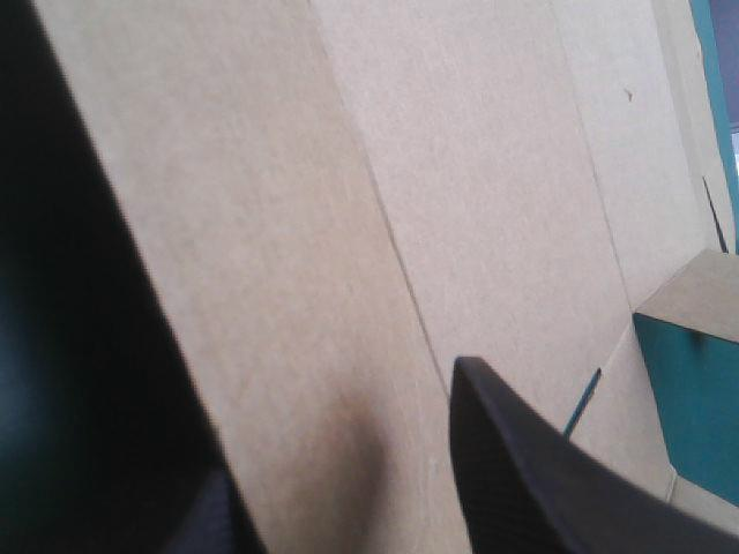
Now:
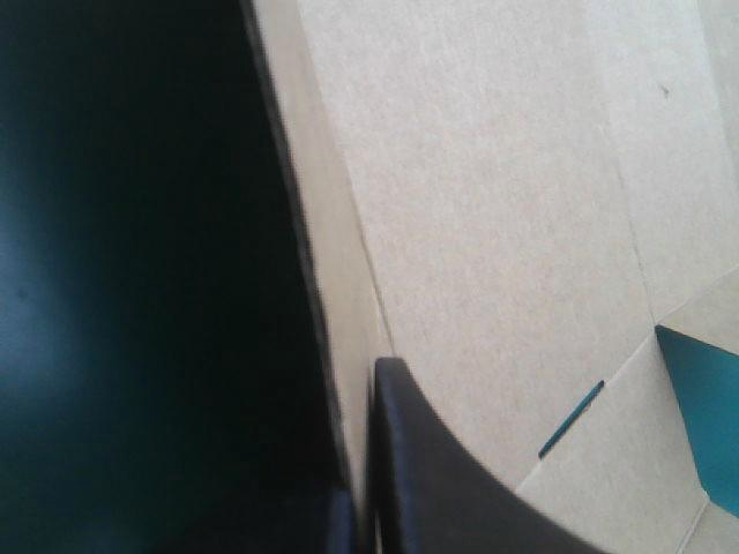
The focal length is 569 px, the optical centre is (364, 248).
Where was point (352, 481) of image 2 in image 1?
on the gripper
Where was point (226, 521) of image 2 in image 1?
on the gripper
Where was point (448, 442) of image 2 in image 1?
on the gripper
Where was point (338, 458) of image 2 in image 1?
on the gripper
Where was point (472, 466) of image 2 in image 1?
on the gripper
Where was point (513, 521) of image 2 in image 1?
on the gripper
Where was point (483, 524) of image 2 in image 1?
on the gripper
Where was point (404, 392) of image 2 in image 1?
on the gripper
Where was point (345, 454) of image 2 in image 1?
on the gripper
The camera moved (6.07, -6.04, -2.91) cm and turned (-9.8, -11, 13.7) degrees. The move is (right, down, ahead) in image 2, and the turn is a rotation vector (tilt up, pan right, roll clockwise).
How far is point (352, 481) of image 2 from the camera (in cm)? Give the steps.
In image 1: it moves with the camera, so can't triangulate
Estimated depth ≈ 7.6 cm
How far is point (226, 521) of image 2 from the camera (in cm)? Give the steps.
In image 1: it moves with the camera, so can't triangulate
Estimated depth ≈ 6.4 cm
